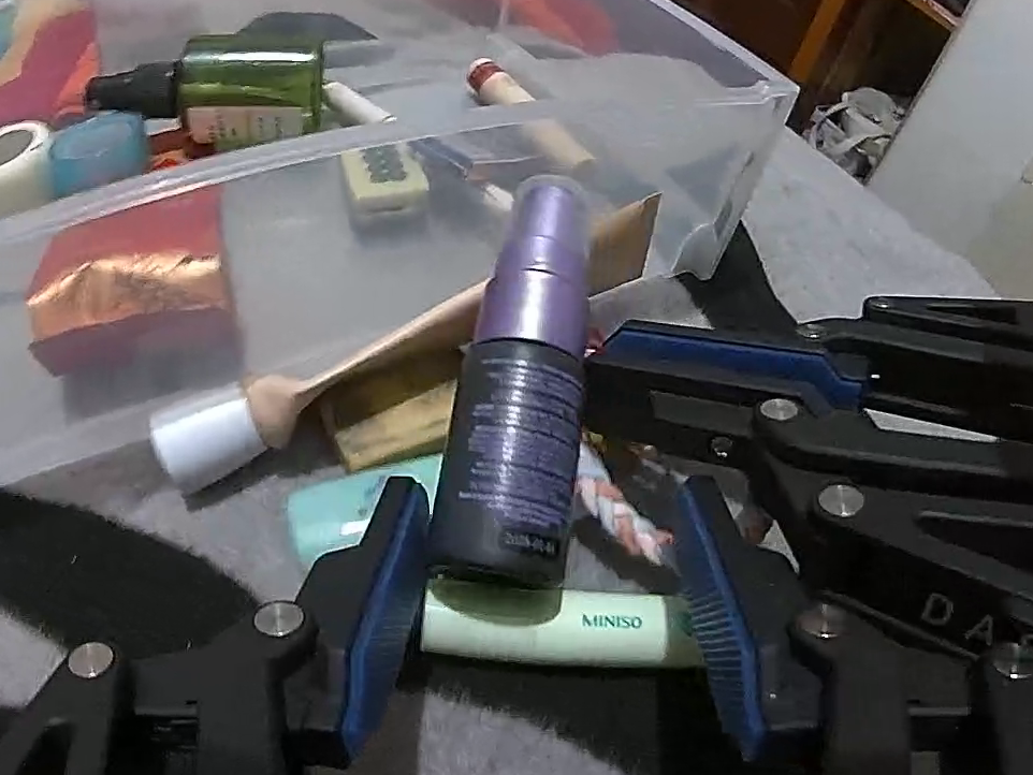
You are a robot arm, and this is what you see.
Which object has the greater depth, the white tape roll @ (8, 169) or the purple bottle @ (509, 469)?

the white tape roll

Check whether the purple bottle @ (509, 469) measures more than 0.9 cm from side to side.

yes

